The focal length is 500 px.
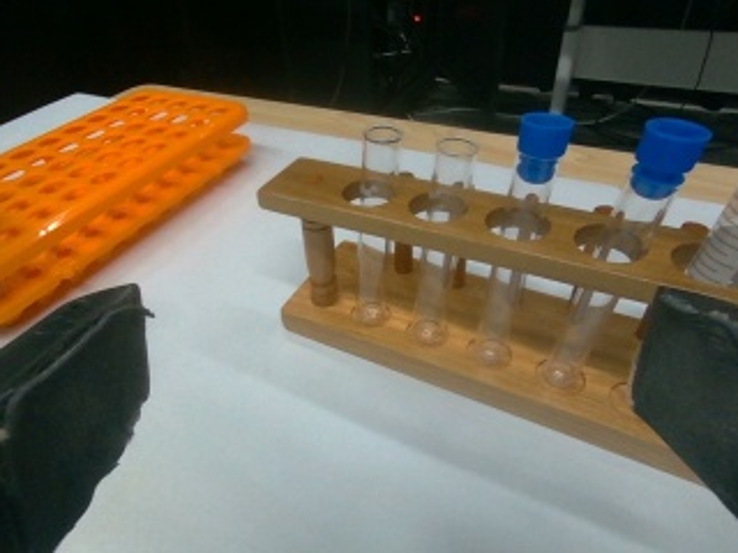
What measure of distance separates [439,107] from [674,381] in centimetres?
211.3

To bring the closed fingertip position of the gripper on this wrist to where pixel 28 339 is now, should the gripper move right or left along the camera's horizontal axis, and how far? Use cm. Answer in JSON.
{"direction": "left", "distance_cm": 4.8}

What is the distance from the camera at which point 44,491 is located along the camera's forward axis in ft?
0.19

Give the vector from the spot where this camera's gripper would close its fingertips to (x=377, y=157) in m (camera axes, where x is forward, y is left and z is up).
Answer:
(0.078, -0.001, 0.054)

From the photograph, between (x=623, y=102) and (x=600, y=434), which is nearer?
(x=600, y=434)

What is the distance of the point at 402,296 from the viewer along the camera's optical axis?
0.850ft

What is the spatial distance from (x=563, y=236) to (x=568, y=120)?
0.124 ft

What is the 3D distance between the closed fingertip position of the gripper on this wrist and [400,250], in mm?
154

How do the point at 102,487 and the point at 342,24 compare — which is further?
the point at 342,24

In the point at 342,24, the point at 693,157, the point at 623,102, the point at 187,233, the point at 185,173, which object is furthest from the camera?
the point at 623,102

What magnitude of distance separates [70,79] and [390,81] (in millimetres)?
1063

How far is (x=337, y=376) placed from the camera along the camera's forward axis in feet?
0.79

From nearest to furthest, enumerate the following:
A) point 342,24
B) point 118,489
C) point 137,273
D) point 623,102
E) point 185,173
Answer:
point 118,489, point 137,273, point 185,173, point 342,24, point 623,102

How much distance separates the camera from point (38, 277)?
27.4 cm

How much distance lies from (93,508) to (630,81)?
1703mm

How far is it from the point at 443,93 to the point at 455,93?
0.159ft

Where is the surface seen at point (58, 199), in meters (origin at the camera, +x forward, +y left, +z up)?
(0.290, 0.188, 0.047)

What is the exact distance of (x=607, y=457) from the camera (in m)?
0.20

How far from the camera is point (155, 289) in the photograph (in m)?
0.29

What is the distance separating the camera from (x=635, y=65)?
146.6 cm

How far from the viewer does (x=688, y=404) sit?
80 millimetres

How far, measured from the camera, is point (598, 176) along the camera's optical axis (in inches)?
16.01

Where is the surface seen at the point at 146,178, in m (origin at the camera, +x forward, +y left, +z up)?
(0.317, 0.145, 0.064)

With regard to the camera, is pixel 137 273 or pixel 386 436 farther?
pixel 137 273

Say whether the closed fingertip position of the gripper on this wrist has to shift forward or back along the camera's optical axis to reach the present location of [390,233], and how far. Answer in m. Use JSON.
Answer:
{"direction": "forward", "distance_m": 0.078}

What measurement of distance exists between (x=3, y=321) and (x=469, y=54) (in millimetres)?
1786

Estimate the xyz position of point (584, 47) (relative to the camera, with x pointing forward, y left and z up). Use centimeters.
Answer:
(149.9, -62.8, 67.2)
